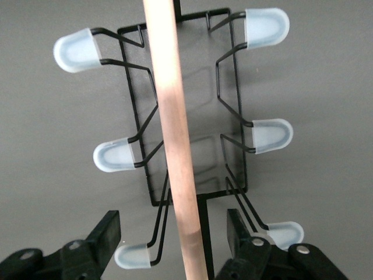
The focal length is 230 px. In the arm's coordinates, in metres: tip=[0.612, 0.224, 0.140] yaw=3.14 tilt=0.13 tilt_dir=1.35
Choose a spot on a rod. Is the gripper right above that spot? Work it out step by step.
Rod: pixel (175, 134)
Where the gripper would land: (183, 167)
Error right in the image ≈ 0.007 m (as if seen from straight overhead; perspective puts the point's pixel left of the landing spot)
Error up in the image ≈ 0.075 m
Image right, in the arm's axes = (cos(yaw), sin(yaw)) = (cos(3.14), sin(3.14)) = (-1.000, 0.002)
Image up, in the arm's axes = (-sin(yaw), cos(yaw)) = (-0.002, -1.000)
Move = error right × image right + error up × image up = 0.007 × (-1.000, 0.002) + 0.075 × (-0.002, -1.000) = (-0.007, -0.075) m
New position = tip + move = (0.612, 0.224) + (-0.007, -0.075) = (0.605, 0.149) m
Distance to move = √((-0.007)² + (-0.075)²) = 0.075 m
Lined up (within 0.02 m)? 0.075 ≥ 0.02, so no
